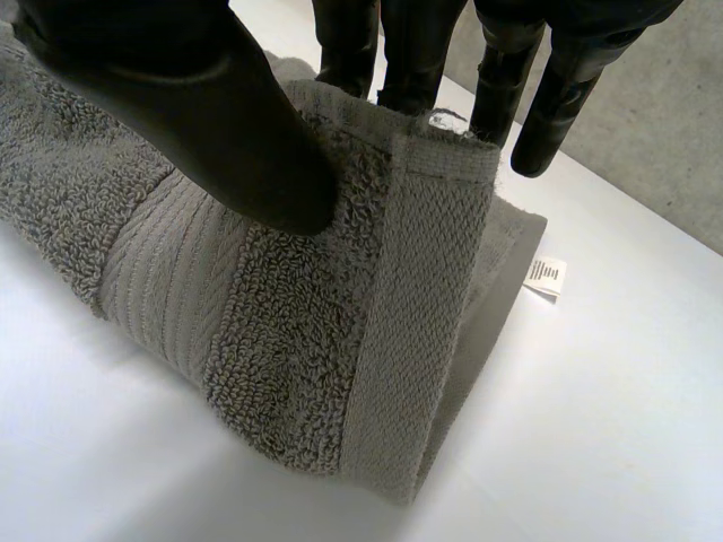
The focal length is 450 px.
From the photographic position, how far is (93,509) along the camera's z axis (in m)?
0.126

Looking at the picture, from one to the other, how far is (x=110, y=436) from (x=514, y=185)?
390 millimetres

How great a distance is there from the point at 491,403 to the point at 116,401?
15.7 cm

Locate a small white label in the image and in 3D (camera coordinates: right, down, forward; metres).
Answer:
(546, 274), at (0.132, 0.005, 0.310)

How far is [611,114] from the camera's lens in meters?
0.571

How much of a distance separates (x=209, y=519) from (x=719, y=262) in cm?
60.4

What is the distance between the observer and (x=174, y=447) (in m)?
0.144

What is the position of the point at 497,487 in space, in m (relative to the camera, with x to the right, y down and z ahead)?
(0.056, 0.089, 0.178)

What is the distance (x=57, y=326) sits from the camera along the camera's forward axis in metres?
0.164

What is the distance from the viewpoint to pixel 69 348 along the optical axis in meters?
0.159

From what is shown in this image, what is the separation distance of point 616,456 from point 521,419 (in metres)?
0.052

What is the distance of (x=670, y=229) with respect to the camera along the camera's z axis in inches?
21.15

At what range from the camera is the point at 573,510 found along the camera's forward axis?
181 mm

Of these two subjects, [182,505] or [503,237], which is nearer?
[182,505]

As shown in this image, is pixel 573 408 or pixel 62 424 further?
pixel 573 408

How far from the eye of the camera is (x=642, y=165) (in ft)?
1.863

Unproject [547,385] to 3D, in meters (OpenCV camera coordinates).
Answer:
(0.098, 0.061, 0.229)
